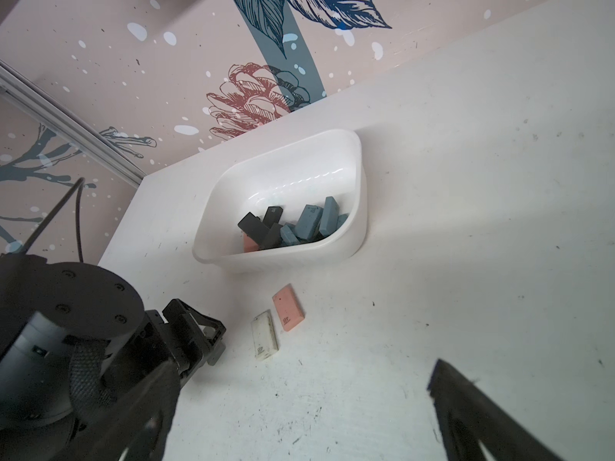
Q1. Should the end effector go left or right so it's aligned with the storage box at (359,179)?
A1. right

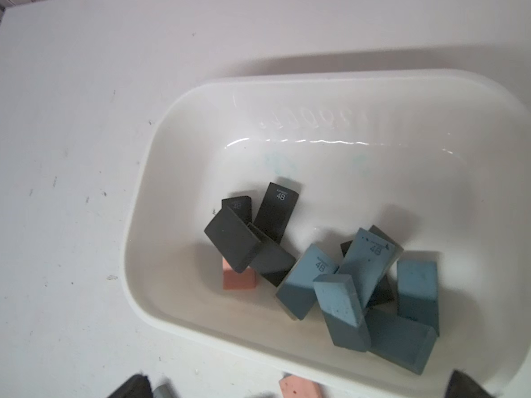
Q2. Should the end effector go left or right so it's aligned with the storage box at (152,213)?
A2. left

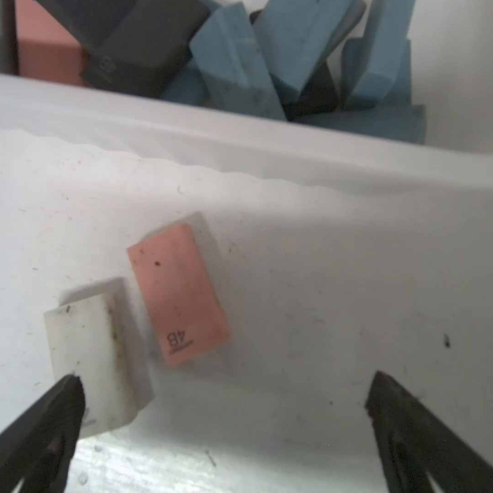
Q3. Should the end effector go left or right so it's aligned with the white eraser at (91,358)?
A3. left

